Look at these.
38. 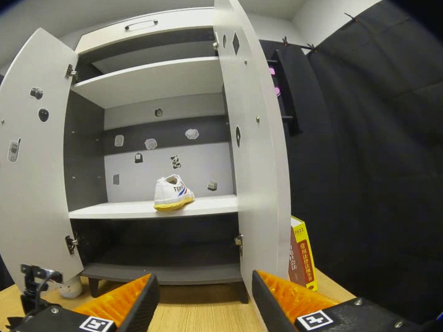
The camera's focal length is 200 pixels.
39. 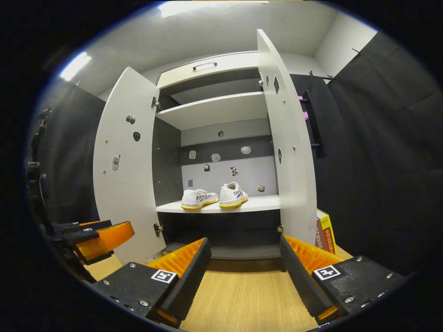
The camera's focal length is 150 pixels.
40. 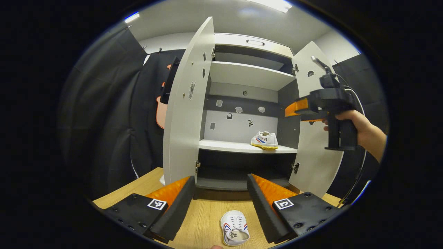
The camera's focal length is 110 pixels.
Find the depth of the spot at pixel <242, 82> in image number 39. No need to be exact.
65 centimetres.
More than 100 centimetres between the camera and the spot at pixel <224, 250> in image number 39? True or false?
False.
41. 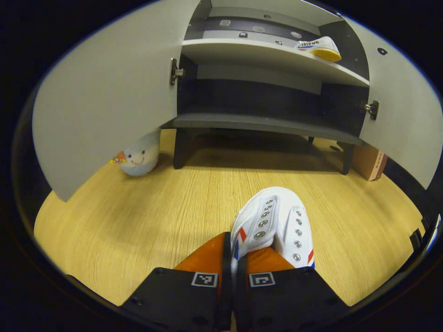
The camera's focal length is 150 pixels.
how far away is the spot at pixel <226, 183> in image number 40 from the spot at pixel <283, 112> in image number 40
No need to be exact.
59 centimetres.
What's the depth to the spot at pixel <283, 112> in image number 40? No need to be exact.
64 centimetres.
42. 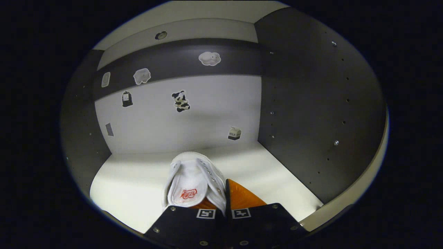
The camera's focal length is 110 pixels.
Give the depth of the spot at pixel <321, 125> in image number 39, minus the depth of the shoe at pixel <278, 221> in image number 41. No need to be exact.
73 centimetres.
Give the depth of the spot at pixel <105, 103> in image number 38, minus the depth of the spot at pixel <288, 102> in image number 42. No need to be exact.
48 centimetres.
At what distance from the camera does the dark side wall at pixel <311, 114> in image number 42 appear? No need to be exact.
14 centimetres.
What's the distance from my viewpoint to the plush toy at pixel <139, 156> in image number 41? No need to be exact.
25 centimetres.
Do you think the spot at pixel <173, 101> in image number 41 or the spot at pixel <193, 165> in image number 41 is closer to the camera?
The spot at pixel <173, 101> in image number 41.
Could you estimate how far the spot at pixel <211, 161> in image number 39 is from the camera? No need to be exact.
81 centimetres.
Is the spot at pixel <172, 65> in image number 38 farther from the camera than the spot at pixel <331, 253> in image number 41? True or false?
True.
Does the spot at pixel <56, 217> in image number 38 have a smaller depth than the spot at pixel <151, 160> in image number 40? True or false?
True.
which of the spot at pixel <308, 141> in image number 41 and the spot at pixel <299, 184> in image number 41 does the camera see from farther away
The spot at pixel <308, 141> in image number 41.
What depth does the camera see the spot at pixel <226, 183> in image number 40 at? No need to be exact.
44 centimetres.
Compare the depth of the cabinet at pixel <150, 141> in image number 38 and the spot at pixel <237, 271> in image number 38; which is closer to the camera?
The spot at pixel <237, 271> in image number 38.
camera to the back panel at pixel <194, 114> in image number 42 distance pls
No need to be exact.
26 centimetres.
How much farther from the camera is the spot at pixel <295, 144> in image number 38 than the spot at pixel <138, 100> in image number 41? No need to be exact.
83 centimetres.
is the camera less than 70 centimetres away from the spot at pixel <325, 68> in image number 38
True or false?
False.
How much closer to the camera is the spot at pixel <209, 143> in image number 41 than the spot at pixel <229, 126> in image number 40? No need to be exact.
26 centimetres.
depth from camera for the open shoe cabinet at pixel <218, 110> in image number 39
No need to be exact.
66 centimetres.
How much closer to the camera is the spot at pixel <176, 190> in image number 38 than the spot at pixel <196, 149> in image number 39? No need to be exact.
39 centimetres.
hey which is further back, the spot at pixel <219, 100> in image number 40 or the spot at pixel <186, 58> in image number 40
The spot at pixel <219, 100> in image number 40.
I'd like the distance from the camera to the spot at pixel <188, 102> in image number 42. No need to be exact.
24 centimetres.
